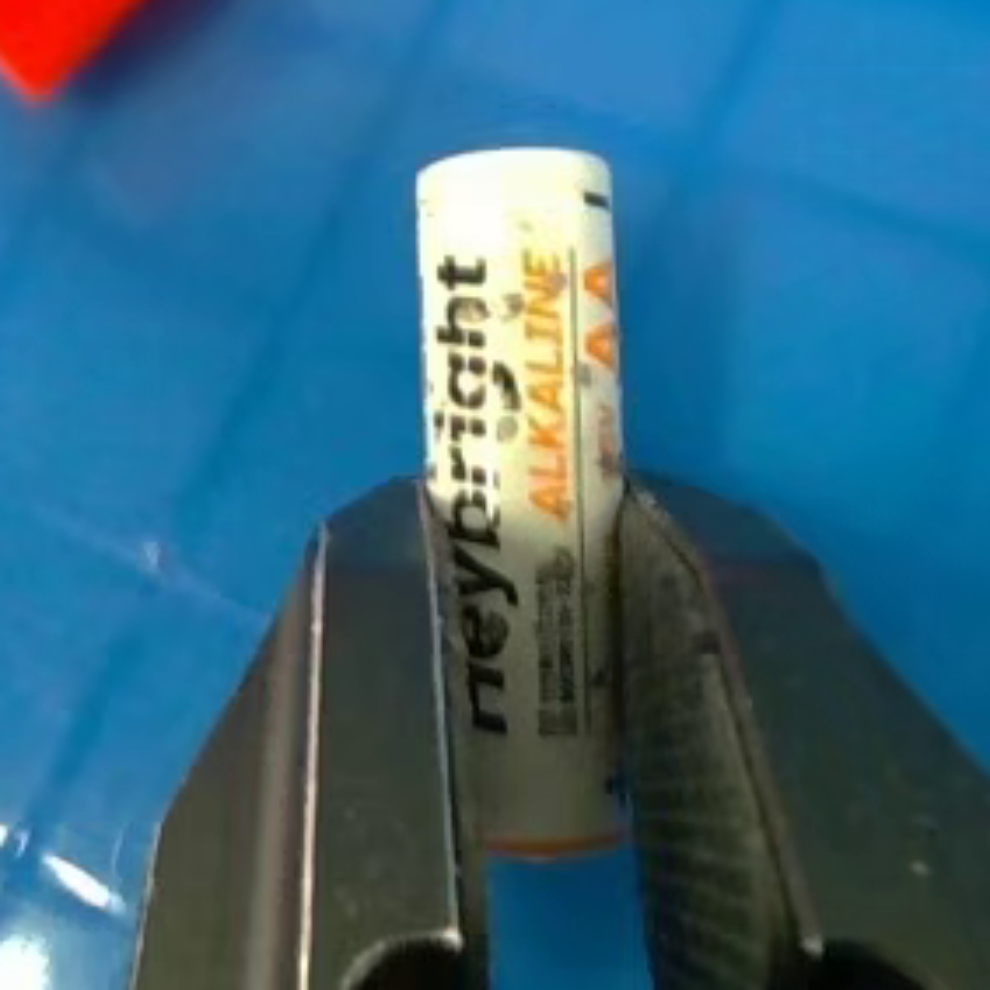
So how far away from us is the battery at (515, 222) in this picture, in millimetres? 96 mm or so.
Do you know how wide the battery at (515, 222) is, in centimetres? 1.2 cm or so.
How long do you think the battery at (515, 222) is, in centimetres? I'd guess 4.8 cm.
